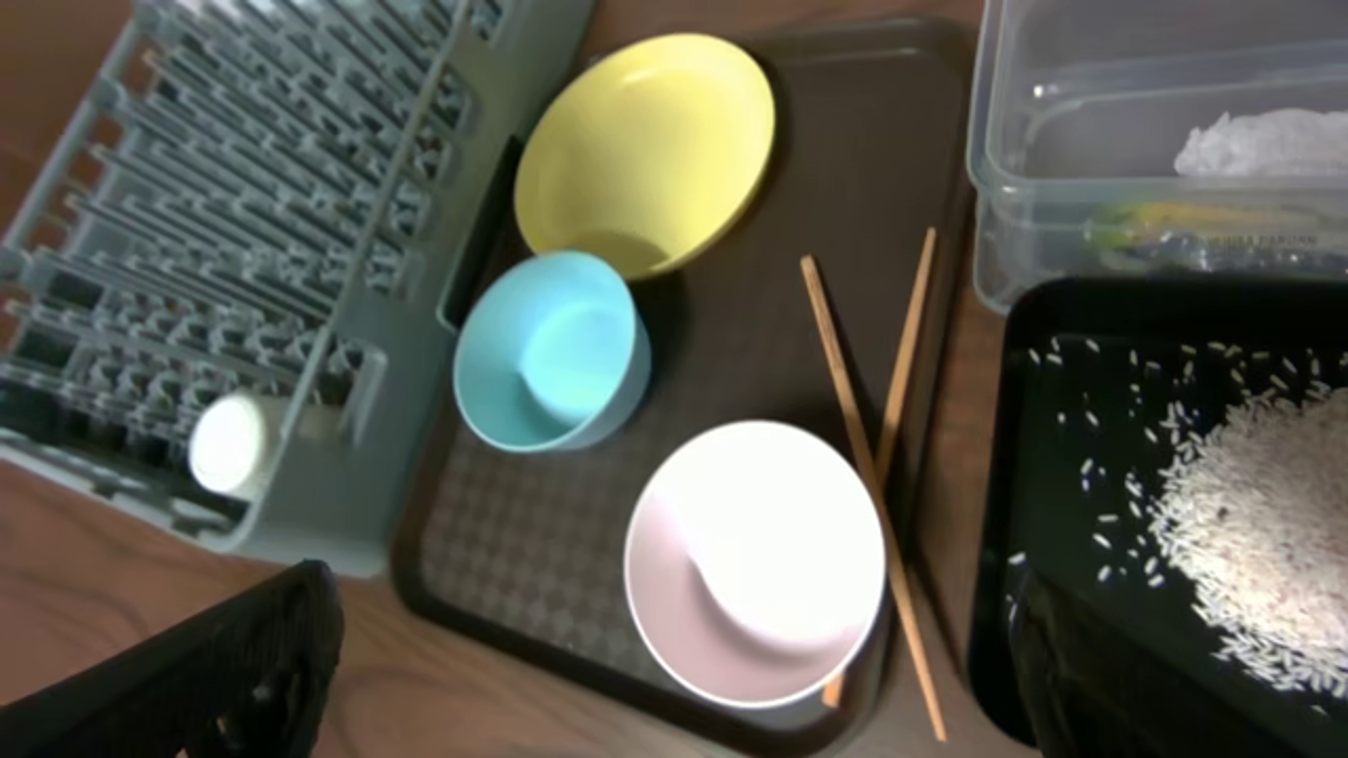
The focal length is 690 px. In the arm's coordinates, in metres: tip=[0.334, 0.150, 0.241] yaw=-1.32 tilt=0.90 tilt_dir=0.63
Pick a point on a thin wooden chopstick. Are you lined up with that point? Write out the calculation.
Thin wooden chopstick: pixel (934, 712)
Spot straight below the gripper: (904, 648)
Error right in the image ≈ 0.009 m
Error up in the image ≈ -0.025 m
Image right, in the arm's axes = (cos(yaw), sin(yaw)) = (cos(-1.32), sin(-1.32)) = (0.248, -0.969)
Image up, in the arm's axes = (-sin(yaw), cos(yaw)) = (0.969, 0.248)
Move = error right × image right + error up × image up = 0.009 × (0.248, -0.969) + (-0.025) × (0.969, 0.248) = (-0.022, -0.015) m
Target = tip + move = (0.334, 0.150) + (-0.022, -0.015) = (0.312, 0.135) m
Distance to move = √((-0.022)² + (-0.015)²) = 0.027 m
Lined up (within 0.02 m)? 0.027 ≥ 0.02, so no
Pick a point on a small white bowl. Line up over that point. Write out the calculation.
Small white bowl: pixel (755, 544)
Spot straight below the gripper: (904, 648)
Error right in the image ≈ -0.066 m
Error up in the image ≈ 0.049 m
Image right, in the arm's axes = (cos(yaw), sin(yaw)) = (cos(-1.32), sin(-1.32)) = (0.248, -0.969)
Image up, in the arm's axes = (-sin(yaw), cos(yaw)) = (0.969, 0.248)
Move = error right × image right + error up × image up = -0.066 × (0.248, -0.969) + 0.049 × (0.969, 0.248) = (0.031, 0.076) m
Target = tip + move = (0.334, 0.150) + (0.031, 0.076) = (0.365, 0.226) m
Distance to move = √(0.031² + 0.076²) = 0.082 m
Lined up before the move (within 0.02 m)? 0.082 ≥ 0.02, so no
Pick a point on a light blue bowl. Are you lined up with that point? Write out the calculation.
Light blue bowl: pixel (554, 344)
Spot straight below the gripper: (904, 648)
Error right in the image ≈ -0.191 m
Error up in the image ≈ 0.180 m
Image right, in the arm's axes = (cos(yaw), sin(yaw)) = (cos(-1.32), sin(-1.32)) = (0.248, -0.969)
Image up, in the arm's axes = (-sin(yaw), cos(yaw)) = (0.969, 0.248)
Move = error right × image right + error up × image up = -0.191 × (0.248, -0.969) + 0.180 × (0.969, 0.248) = (0.127, 0.230) m
Target = tip + move = (0.334, 0.150) + (0.127, 0.230) = (0.461, 0.380) m
Distance to move = √(0.127² + 0.230²) = 0.263 m
Lined up (within 0.02 m)? 0.263 ≥ 0.02, so no
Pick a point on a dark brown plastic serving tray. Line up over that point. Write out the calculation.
Dark brown plastic serving tray: pixel (508, 550)
Spot straight below the gripper: (904, 648)
Error right in the image ≈ -0.218 m
Error up in the image ≈ 0.054 m
Image right, in the arm's axes = (cos(yaw), sin(yaw)) = (cos(-1.32), sin(-1.32)) = (0.248, -0.969)
Image up, in the arm's axes = (-sin(yaw), cos(yaw)) = (0.969, 0.248)
Move = error right × image right + error up × image up = -0.218 × (0.248, -0.969) + 0.054 × (0.969, 0.248) = (-0.002, 0.225) m
Target = tip + move = (0.334, 0.150) + (-0.002, 0.225) = (0.332, 0.375) m
Distance to move = √((-0.002)² + 0.225²) = 0.225 m
Lined up before the move (within 0.02 m)? 0.225 ≥ 0.02, so no
